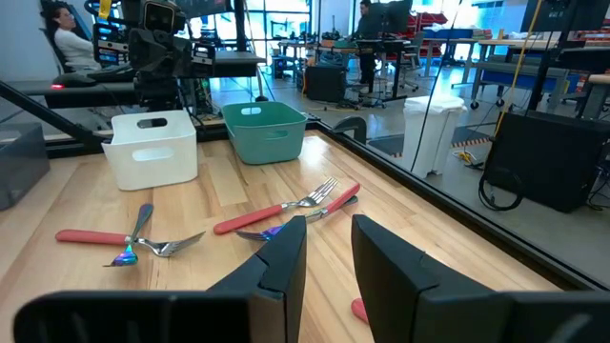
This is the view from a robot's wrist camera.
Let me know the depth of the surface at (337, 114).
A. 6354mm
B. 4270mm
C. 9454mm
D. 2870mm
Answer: B. 4270mm
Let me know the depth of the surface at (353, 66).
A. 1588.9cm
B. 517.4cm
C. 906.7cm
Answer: B. 517.4cm
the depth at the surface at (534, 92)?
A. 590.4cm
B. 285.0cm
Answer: B. 285.0cm
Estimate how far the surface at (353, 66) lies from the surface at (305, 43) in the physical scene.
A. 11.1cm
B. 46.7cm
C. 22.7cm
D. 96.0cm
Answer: D. 96.0cm
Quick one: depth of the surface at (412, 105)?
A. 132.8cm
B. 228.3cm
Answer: B. 228.3cm
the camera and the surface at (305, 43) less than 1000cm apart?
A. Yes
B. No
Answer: A. Yes
